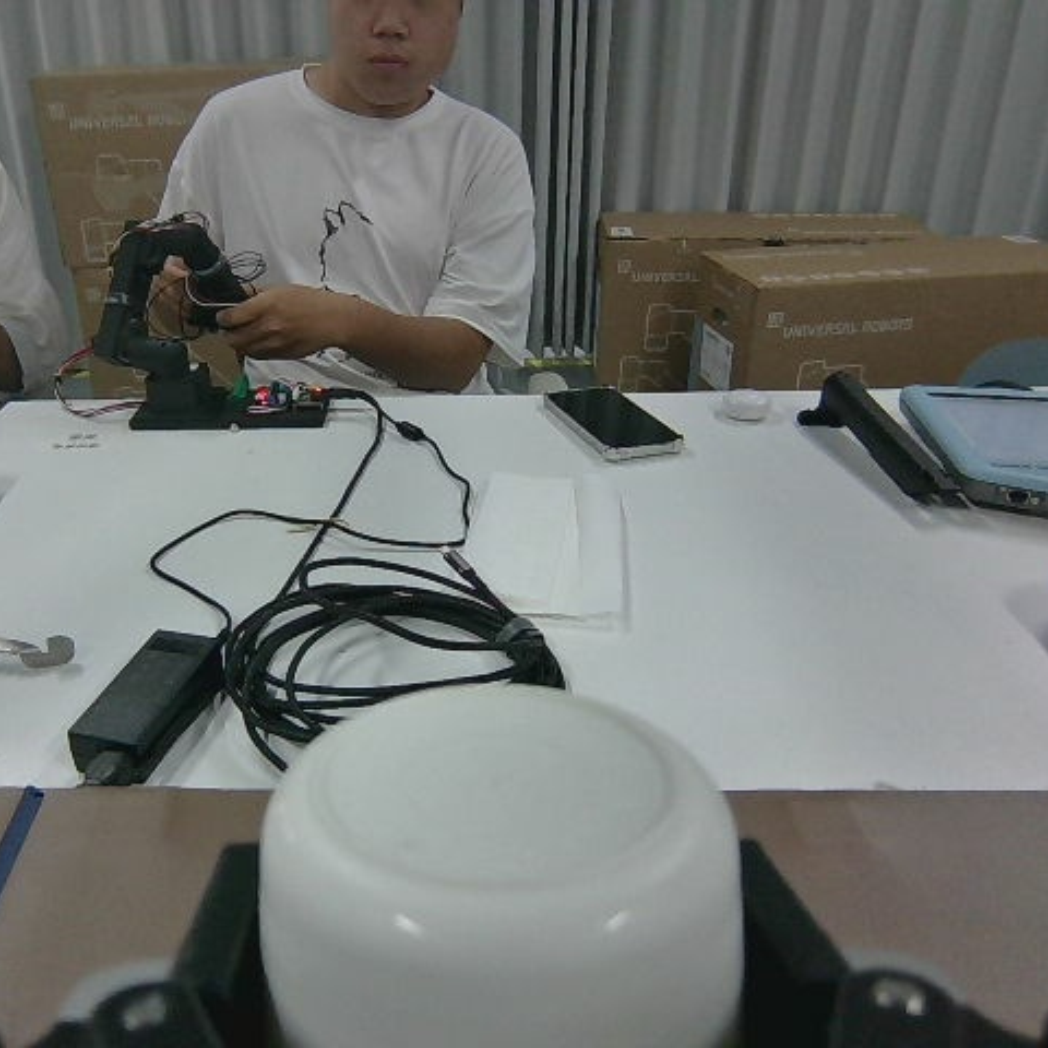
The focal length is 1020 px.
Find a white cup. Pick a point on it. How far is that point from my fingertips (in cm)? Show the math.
Where the fingertips would meet: at (487, 889), depth ≈ 16.0 cm
White cup: at (503, 863), depth ≈ 11.0 cm
Ahead = object depth - fingertip depth = 11.0 - 16.0 = -5.0 cm
Right of the fingertips ≈ -0.2 cm
Down from the fingertips ≈ -2.1 cm
Total distance = √(ahead² + right² + down²) = √((-5.0)² + (-0.2)² + (-2.1)²) = 5.4 cm
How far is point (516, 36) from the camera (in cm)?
289.0
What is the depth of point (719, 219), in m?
2.97
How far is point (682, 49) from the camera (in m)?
2.90
